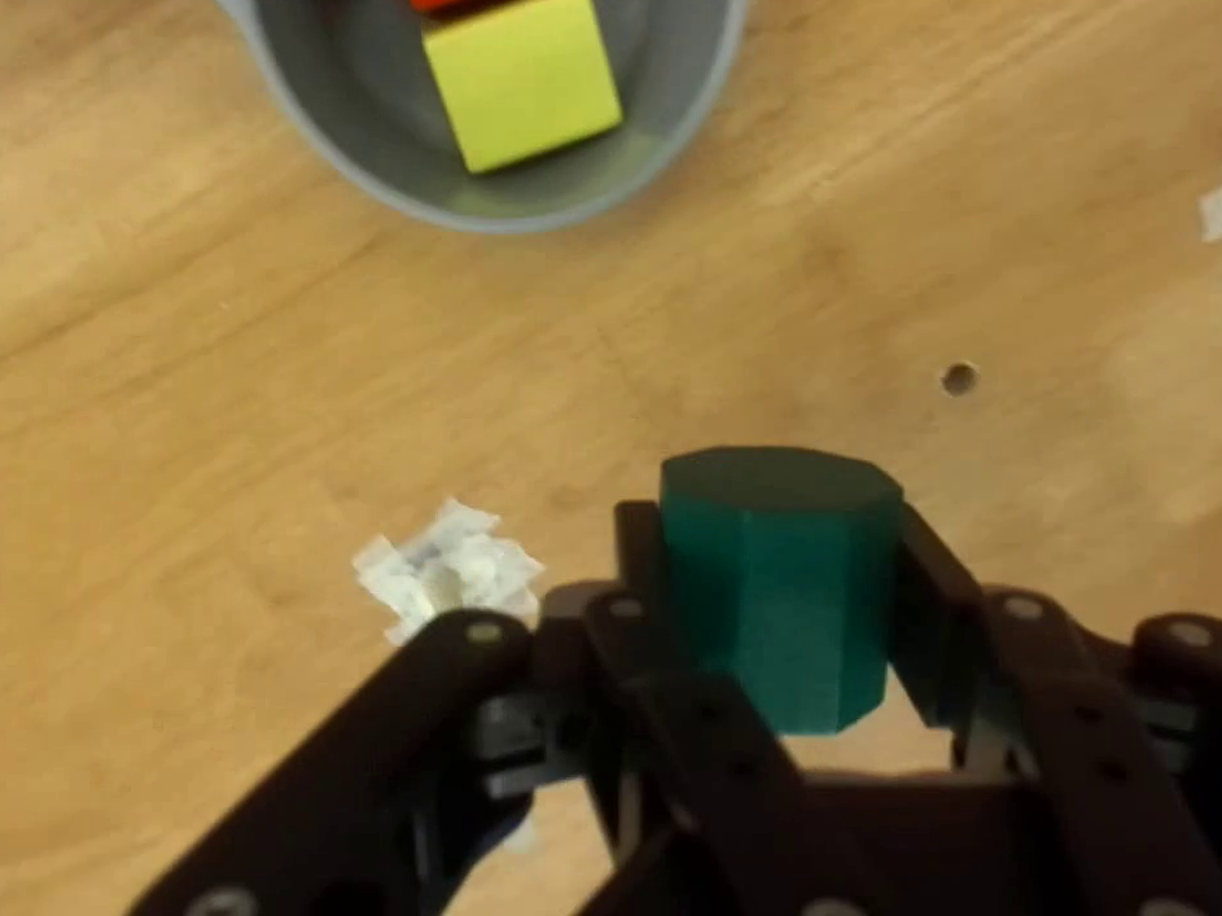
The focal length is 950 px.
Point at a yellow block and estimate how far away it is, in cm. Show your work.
Location: (520, 65)
Edges: (446, 105), (604, 50)
Span in pixels = sqrt((604 - 446)**2 + (105 - 50)**2) = 167 px
True span ~ 3.4 cm
Distance from the camera = focal length * true span / span in pixels = 950 * 3.4 / 167 = 19.3 cm
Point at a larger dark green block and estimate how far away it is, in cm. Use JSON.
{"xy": [779, 516], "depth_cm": 14.1}
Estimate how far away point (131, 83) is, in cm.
21.1
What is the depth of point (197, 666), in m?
0.27
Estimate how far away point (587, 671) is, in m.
0.12
